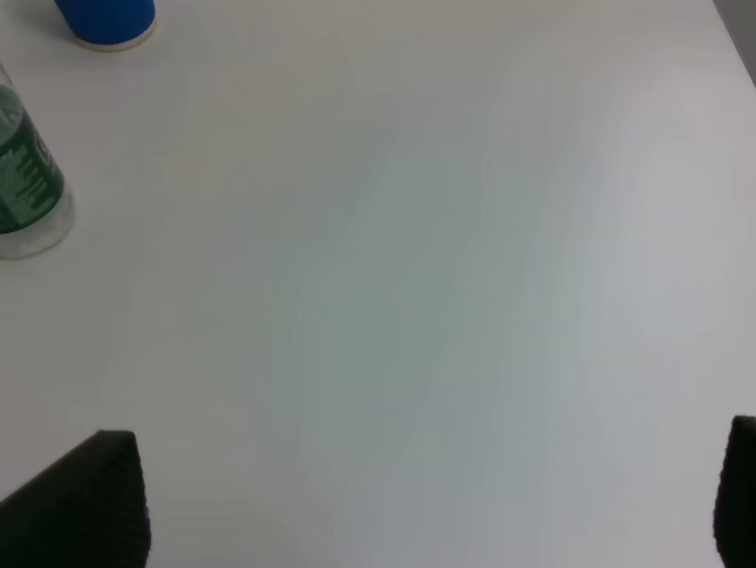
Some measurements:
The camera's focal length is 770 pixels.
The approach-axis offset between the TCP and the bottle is 11.0 inches.
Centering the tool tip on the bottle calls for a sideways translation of 7.4 inches left.
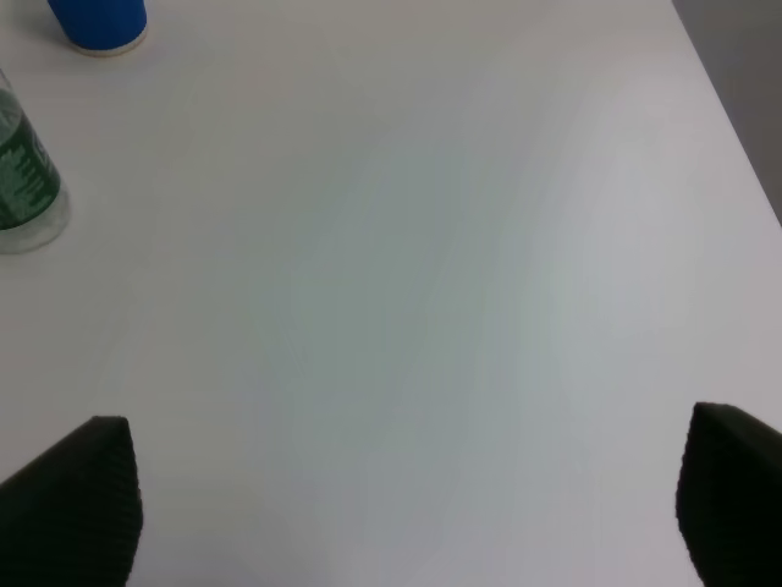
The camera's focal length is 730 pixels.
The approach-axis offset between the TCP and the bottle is 11.0 inches.
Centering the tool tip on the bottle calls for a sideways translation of 7.4 inches left.
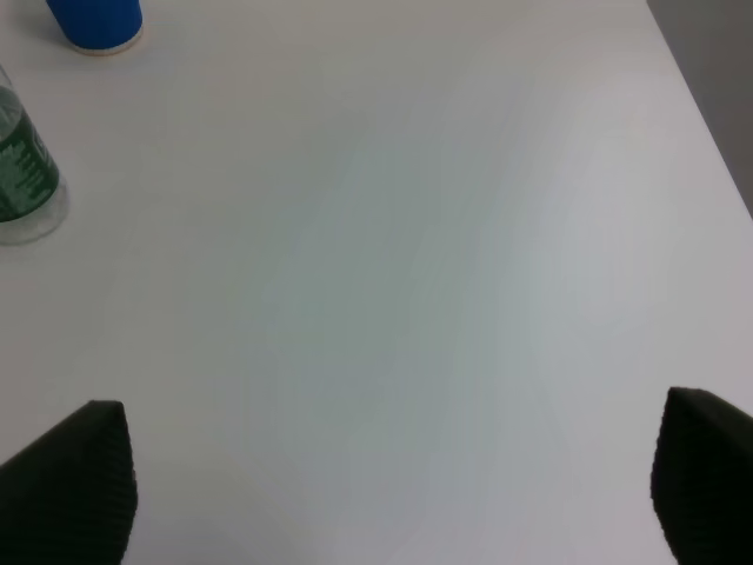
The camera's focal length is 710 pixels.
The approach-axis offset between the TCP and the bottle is 11.0 inches.
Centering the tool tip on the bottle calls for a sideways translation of 7.4 inches left.
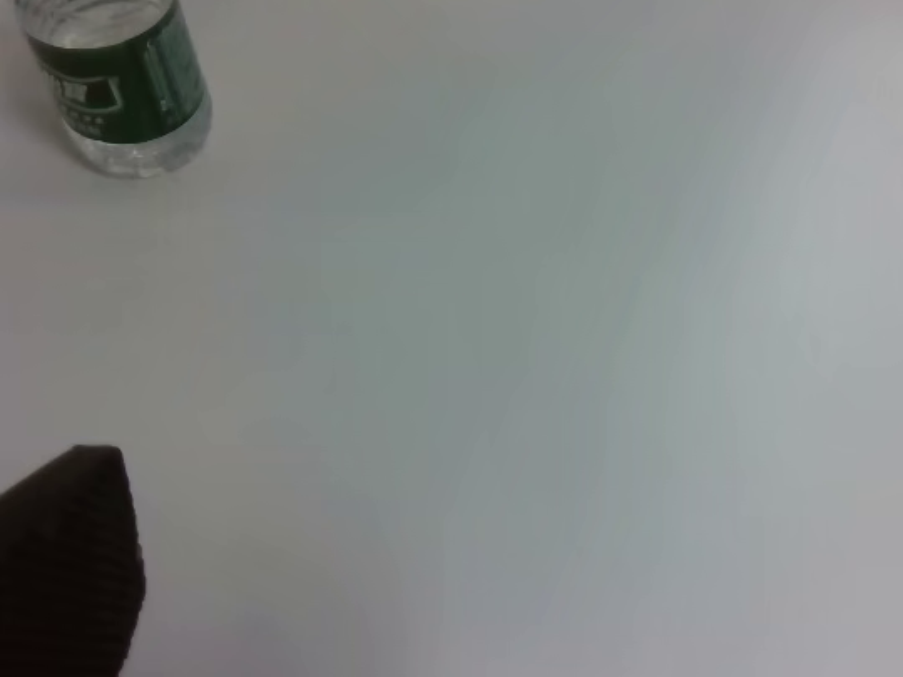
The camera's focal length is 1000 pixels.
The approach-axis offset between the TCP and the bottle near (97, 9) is 11.0 inches.
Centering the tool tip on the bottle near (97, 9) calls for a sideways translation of 6.3 inches left.
